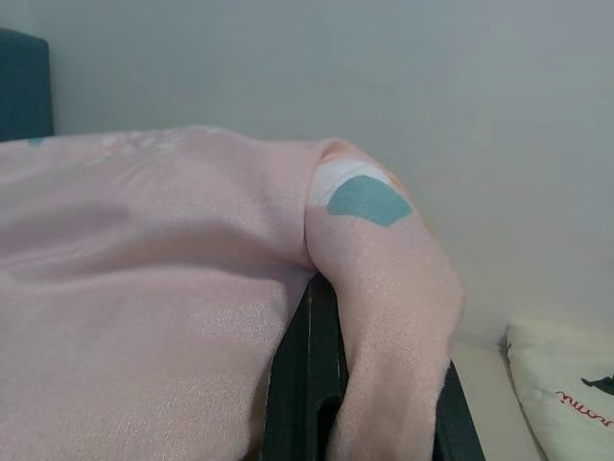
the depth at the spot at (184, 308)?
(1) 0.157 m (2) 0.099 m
(2)

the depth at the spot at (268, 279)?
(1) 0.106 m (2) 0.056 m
(1)

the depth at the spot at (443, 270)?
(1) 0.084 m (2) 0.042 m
(1)

